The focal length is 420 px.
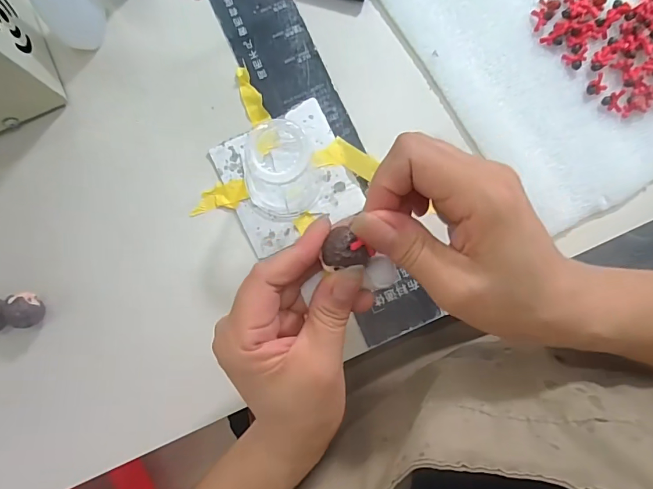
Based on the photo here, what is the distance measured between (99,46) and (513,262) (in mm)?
334

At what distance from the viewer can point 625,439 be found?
0.18 metres

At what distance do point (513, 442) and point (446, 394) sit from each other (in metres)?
0.04

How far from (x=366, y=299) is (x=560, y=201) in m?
0.18

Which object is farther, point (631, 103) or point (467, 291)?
point (631, 103)

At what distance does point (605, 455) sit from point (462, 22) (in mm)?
290

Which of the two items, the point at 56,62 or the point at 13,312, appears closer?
the point at 13,312

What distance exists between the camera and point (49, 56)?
316 mm

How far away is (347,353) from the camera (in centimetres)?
30.6

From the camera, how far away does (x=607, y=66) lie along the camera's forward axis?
1.039 ft

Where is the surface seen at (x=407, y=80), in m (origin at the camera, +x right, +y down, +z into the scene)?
(0.061, -0.124, 0.323)

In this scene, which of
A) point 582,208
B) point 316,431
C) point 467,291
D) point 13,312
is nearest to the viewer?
point 467,291

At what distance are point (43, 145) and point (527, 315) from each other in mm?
348

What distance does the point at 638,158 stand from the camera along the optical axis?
0.32 metres

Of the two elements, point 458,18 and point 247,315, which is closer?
point 247,315

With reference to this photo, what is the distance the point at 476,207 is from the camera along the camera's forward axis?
17.8cm

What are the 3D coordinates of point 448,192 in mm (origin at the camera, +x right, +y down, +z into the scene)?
(51, -22, 180)

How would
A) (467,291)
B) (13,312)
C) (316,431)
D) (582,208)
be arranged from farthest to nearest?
(582,208) → (13,312) → (316,431) → (467,291)

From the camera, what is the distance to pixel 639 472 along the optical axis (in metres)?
0.17

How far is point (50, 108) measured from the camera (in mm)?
312

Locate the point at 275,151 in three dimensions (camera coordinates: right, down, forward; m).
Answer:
(-0.031, -0.056, 0.255)

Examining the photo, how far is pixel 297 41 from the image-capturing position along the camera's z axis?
0.32 meters

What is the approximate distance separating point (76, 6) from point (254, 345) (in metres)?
0.28
